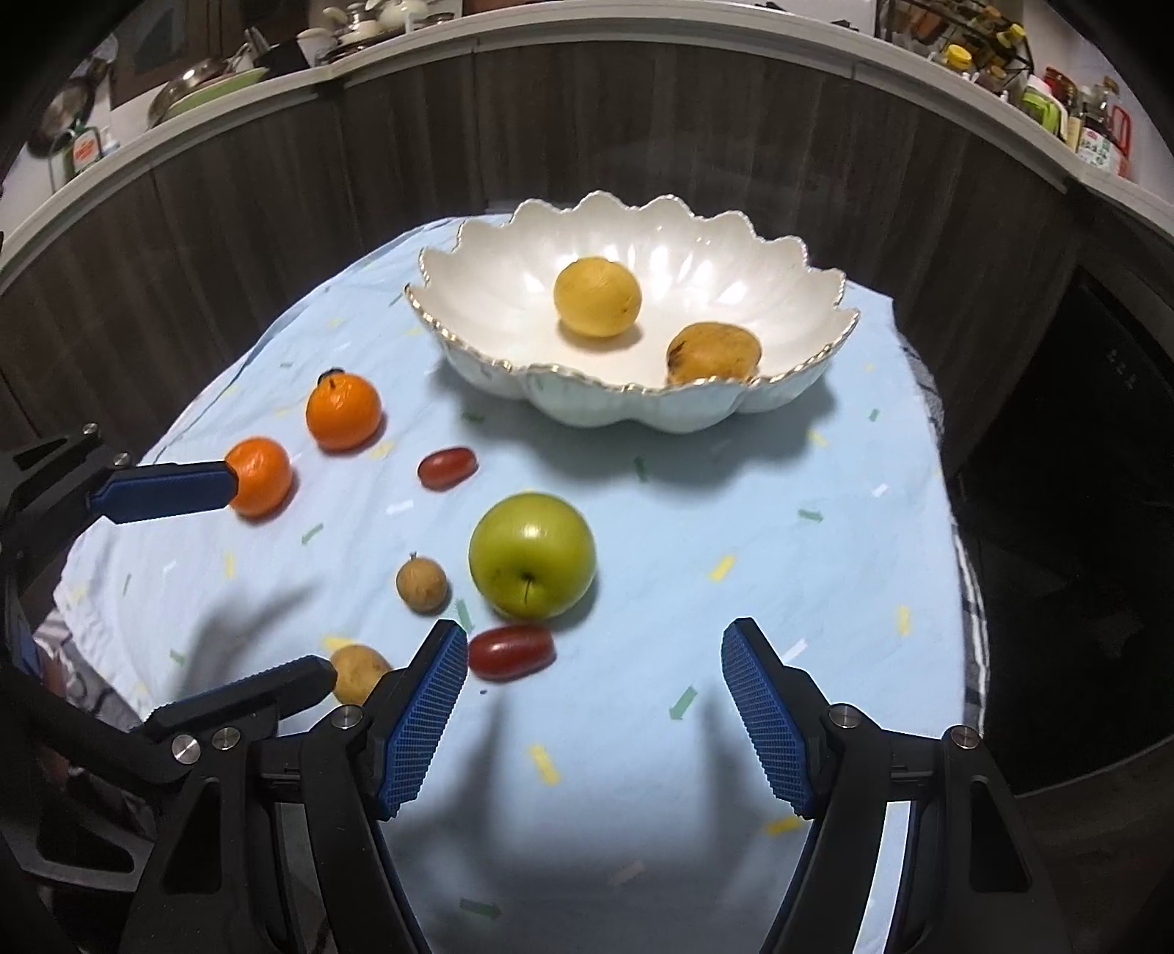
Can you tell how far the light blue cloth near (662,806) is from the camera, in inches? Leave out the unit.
5.2
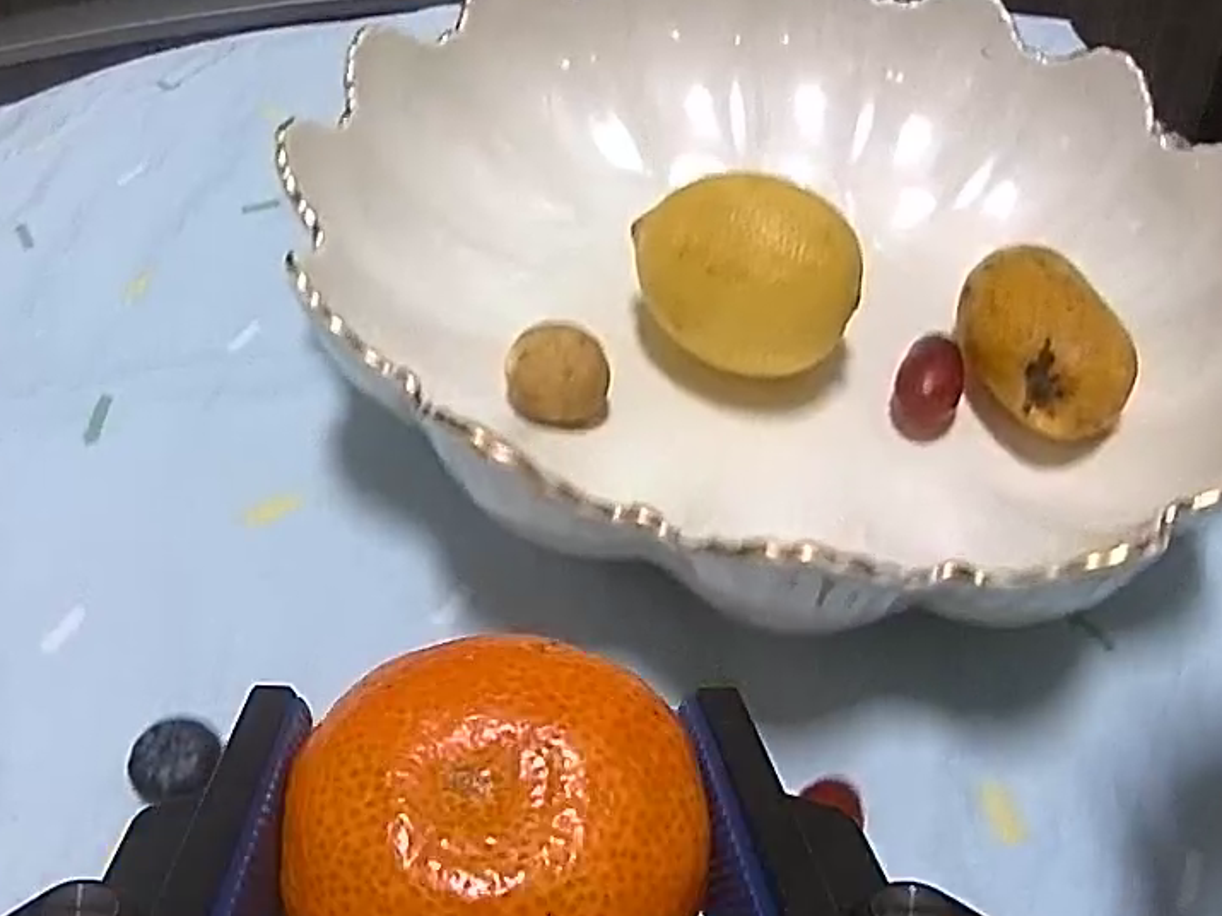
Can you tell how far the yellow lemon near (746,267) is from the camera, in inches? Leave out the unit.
9.9
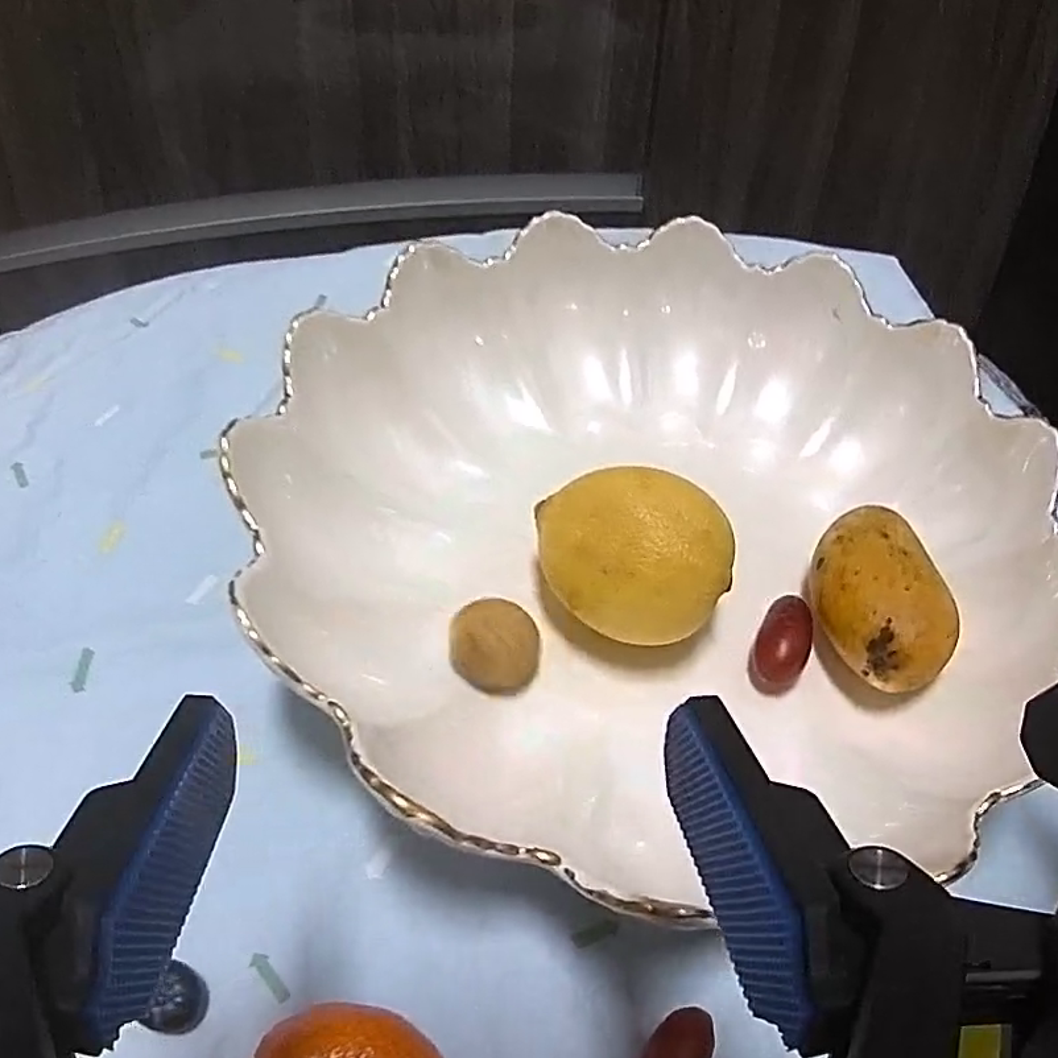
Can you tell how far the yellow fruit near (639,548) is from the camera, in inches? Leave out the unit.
8.8
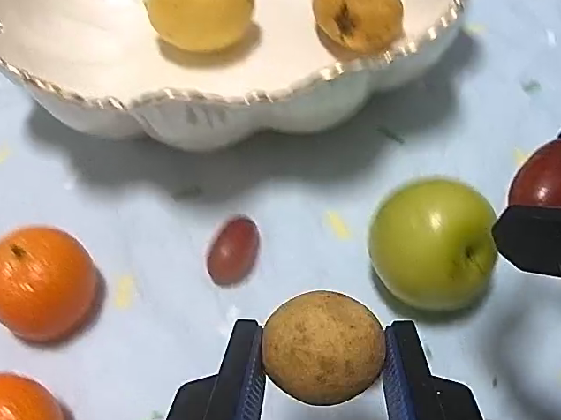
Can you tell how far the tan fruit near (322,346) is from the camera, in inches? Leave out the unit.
4.1
